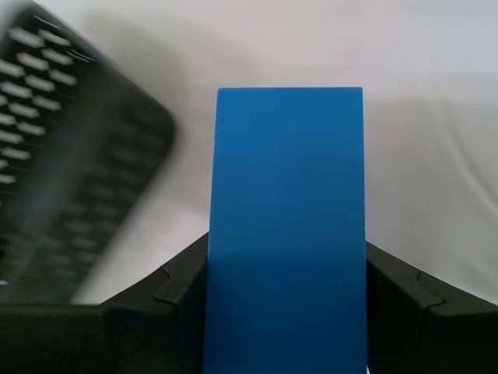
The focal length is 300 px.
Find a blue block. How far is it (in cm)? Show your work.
Position in the image: (285, 304)
Edge pixels: (210, 231), (363, 231)
Size in pixels = 363 - 210 = 153 px
Real size ≈ 3.8 cm
Depth = focal length * real size / size in pixels = 300 * 3.8 / 153 = 7.5 cm
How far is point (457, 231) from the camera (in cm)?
12.9
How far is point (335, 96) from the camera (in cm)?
7.9
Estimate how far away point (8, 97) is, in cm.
20.1
